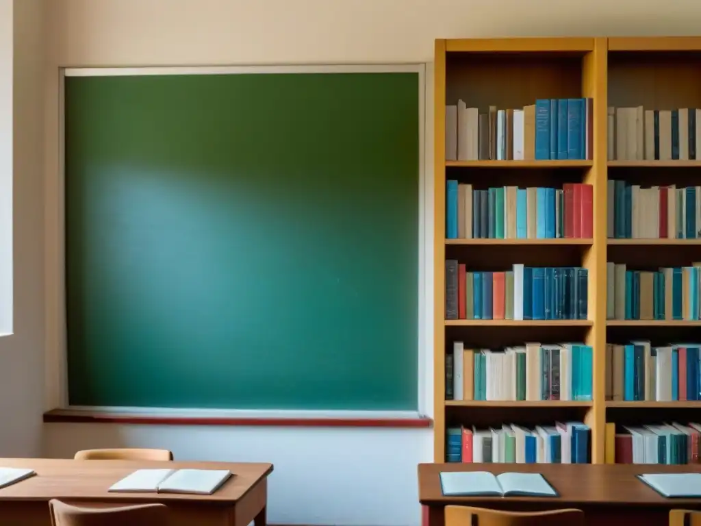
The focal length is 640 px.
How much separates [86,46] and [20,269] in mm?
1379

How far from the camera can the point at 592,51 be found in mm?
3406

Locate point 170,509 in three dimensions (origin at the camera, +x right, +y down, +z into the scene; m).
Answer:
(-0.66, 0.90, 2.33)

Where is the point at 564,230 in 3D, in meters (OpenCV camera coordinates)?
(1.15, -0.18, 3.46)

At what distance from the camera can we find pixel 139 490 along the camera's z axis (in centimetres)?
238

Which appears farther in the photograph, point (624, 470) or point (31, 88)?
point (31, 88)

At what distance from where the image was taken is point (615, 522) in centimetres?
235

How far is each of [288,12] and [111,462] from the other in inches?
103

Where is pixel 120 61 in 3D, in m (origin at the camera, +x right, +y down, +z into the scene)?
(-1.36, -1.20, 3.80)

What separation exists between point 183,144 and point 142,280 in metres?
0.84

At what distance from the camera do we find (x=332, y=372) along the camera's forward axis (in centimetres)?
377

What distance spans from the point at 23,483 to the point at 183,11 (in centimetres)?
269

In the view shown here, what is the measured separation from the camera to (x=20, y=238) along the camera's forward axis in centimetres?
361

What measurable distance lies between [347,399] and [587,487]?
62.7 inches

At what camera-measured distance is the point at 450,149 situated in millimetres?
3469

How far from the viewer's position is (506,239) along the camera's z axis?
3.41 m

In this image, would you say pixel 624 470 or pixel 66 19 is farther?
pixel 66 19

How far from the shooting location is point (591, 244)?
3.41 meters

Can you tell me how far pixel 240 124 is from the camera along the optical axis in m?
3.78

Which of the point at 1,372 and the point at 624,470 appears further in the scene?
the point at 1,372

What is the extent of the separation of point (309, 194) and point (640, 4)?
218 cm
